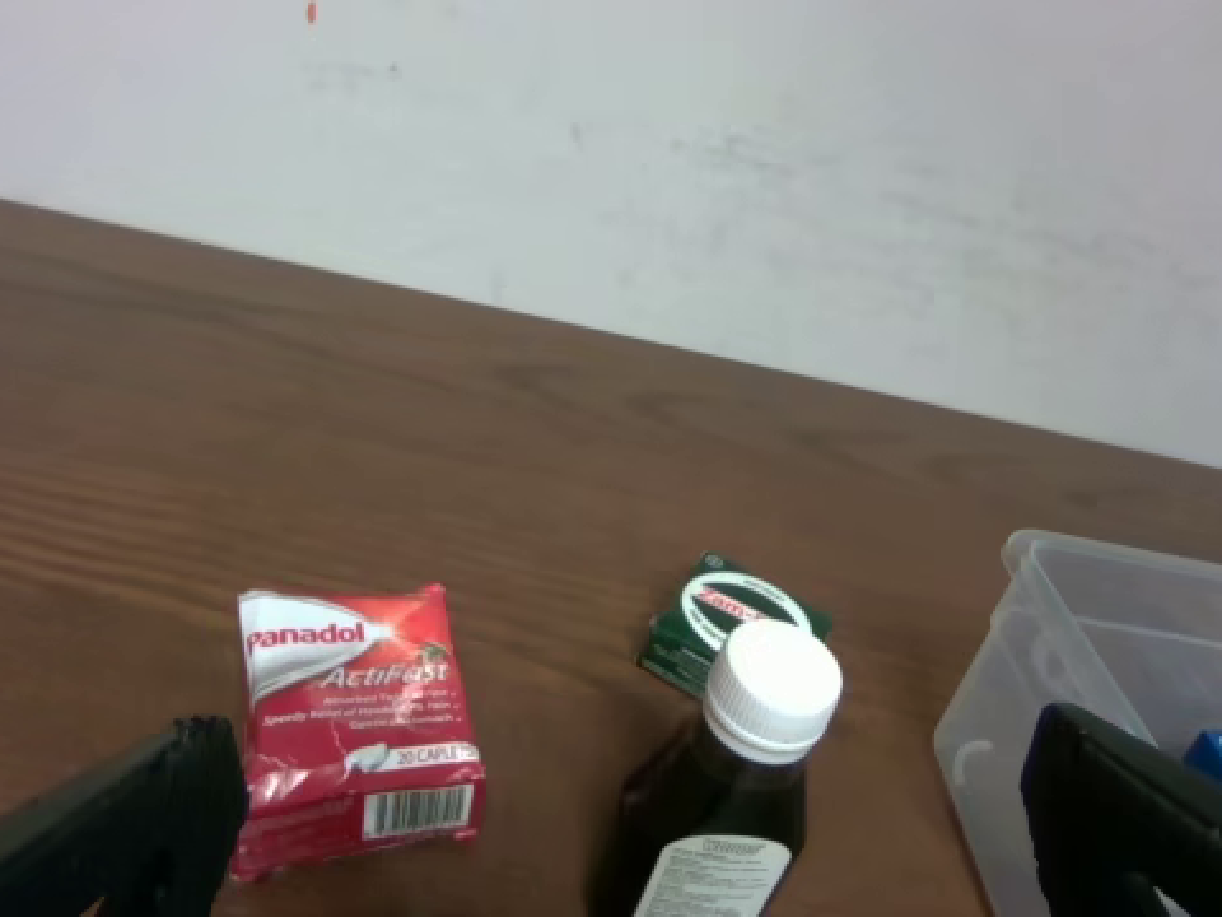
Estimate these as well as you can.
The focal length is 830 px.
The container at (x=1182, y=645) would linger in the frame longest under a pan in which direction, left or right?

right

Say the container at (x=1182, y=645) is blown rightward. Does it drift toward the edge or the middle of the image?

the edge

